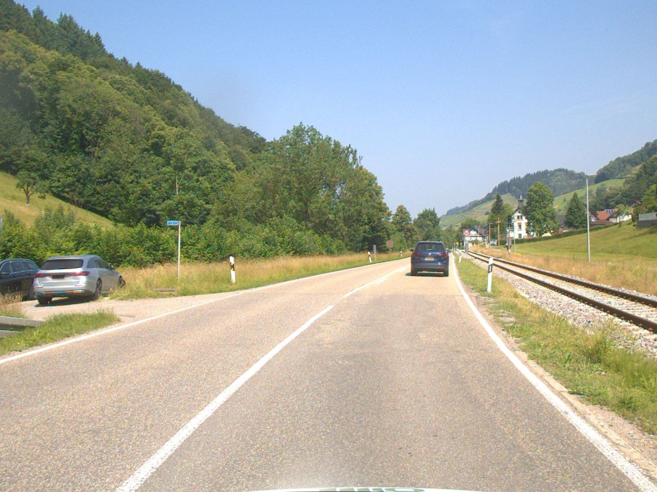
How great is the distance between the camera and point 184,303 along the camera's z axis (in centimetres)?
1853

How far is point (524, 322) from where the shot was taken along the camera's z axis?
13223 mm

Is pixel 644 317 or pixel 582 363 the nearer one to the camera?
pixel 582 363

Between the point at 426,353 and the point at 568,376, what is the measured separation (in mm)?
2336

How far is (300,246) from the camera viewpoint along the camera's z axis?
74.9 meters

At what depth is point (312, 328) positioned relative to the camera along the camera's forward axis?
12599 mm

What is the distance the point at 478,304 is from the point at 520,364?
8.64m

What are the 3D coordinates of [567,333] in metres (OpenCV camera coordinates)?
(4.07, 1.42, 11.25)

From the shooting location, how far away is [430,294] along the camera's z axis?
2042cm

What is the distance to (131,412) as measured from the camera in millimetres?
6154

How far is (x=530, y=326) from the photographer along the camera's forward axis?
12.4 metres

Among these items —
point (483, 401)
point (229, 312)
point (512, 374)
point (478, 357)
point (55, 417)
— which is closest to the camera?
point (55, 417)

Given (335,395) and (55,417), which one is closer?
(55,417)

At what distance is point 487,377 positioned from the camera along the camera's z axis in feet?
26.1

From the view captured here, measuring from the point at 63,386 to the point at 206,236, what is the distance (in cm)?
5275

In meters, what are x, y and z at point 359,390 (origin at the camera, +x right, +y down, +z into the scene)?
(0.33, 1.51, 7.22)

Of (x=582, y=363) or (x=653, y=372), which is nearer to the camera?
(x=653, y=372)

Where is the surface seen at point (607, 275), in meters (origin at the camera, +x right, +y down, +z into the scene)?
(13.30, 1.34, 31.48)

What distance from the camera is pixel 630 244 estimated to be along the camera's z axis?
7232cm

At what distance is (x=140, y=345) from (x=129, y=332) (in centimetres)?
149

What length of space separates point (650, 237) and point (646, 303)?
6248cm

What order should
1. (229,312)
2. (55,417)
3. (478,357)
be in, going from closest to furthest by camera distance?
(55,417) < (478,357) < (229,312)

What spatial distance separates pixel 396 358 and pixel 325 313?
20.3 feet
